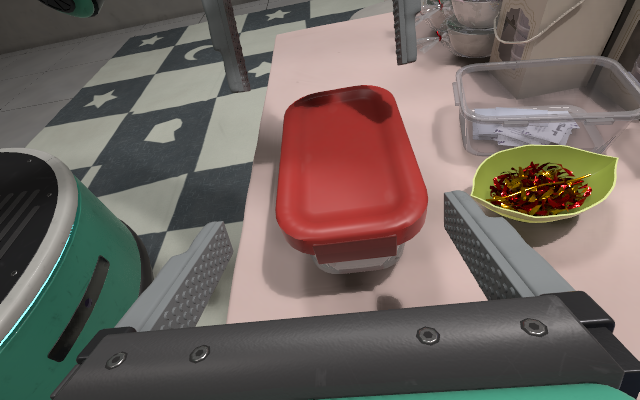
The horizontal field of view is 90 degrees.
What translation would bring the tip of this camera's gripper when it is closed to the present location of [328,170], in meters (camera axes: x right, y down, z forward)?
(0.000, -0.033, 0.065)

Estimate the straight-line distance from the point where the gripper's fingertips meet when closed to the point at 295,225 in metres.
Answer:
0.038

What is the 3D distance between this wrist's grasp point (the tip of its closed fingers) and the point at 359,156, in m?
0.085

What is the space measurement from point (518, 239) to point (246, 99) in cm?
110.9

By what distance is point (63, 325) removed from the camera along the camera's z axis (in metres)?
0.387

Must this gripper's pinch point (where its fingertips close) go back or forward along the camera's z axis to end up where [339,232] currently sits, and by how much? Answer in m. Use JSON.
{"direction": "forward", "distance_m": 0.022}

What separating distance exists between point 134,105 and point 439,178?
4.248 ft

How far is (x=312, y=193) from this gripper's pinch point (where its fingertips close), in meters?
0.056

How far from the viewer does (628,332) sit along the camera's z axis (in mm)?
187

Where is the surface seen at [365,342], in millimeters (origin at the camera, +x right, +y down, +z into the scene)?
(10, 30, 67)

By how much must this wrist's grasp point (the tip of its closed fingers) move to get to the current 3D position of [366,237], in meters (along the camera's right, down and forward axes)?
(0.021, 0.010, 0.021)

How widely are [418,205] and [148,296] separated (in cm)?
14.5

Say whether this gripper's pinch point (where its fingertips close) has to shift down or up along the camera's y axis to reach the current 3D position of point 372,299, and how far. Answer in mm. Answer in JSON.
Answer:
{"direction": "down", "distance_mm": 59}

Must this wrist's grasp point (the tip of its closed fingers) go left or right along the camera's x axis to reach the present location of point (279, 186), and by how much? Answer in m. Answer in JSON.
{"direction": "left", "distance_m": 0.034}

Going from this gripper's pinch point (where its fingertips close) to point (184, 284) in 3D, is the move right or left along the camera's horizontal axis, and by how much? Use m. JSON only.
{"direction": "left", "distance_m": 0.059}

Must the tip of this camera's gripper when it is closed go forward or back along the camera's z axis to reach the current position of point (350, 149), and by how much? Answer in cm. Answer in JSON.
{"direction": "forward", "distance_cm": 7.7}

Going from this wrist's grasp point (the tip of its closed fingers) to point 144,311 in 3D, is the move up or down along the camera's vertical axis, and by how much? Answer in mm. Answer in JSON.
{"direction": "down", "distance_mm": 26}

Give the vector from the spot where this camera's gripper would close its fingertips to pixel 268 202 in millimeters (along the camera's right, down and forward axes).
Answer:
(-56, -10, 146)

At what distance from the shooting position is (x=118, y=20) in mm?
1982

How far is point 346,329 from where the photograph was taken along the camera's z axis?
71 millimetres
